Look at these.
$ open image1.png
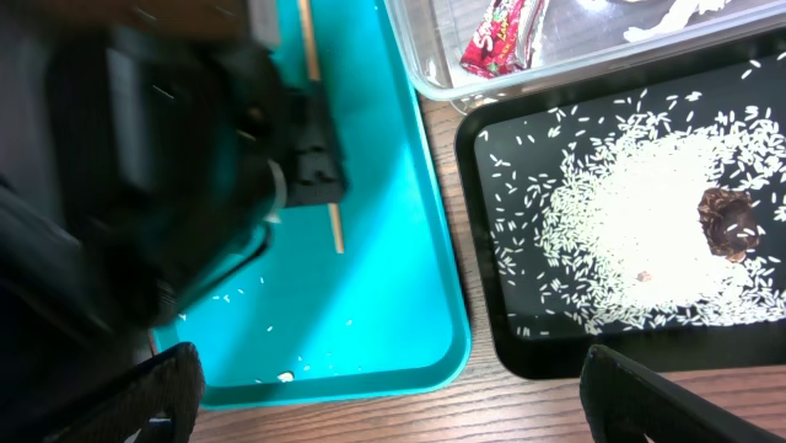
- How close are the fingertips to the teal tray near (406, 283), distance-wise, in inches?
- about 8.9 inches
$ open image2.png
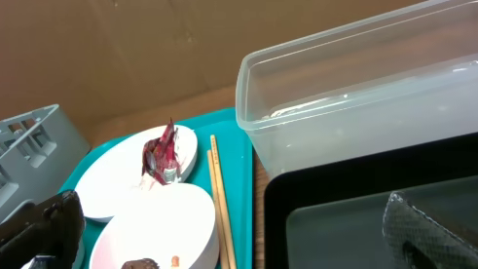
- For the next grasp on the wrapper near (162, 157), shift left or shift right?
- left
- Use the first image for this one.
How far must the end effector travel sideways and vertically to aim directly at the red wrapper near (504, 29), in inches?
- 2.9 inches to the right and 3.0 inches up
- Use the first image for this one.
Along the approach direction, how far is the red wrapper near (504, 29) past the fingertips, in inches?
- about 8.5 inches
